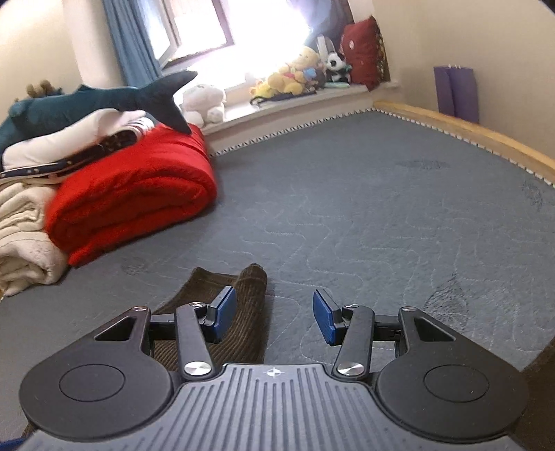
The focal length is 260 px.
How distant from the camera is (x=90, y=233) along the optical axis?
68.5cm

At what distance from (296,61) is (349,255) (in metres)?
1.31

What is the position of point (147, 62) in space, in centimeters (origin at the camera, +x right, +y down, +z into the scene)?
(-81.3, -107.2, 126.8)

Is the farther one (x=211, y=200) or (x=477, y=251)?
(x=211, y=200)

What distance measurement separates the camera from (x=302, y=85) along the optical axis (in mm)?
1300

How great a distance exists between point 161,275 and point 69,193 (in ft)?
1.44

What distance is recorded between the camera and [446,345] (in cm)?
5.7

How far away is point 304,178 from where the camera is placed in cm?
72.8

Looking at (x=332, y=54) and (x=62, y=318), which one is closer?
(x=62, y=318)

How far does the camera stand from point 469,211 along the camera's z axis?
41.8cm

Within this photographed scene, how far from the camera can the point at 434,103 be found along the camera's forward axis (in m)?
1.04

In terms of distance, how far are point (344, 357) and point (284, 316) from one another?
31.9 centimetres

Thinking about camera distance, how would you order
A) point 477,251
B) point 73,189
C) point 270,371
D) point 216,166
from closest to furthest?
point 270,371 → point 477,251 → point 73,189 → point 216,166

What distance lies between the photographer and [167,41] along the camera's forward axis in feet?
4.49

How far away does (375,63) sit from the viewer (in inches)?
43.81

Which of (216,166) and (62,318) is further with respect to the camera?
(216,166)

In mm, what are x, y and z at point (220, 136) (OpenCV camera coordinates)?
(-260, -453, 1193)

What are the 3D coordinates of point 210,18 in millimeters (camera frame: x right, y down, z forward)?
(-467, -1573, 1413)

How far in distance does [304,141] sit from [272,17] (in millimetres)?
1291

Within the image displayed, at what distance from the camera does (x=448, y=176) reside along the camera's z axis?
53.7 cm

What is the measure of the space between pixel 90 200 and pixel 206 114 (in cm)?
72.6

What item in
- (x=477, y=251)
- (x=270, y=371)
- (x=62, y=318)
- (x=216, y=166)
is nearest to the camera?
(x=270, y=371)

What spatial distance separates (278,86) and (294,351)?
1399 millimetres
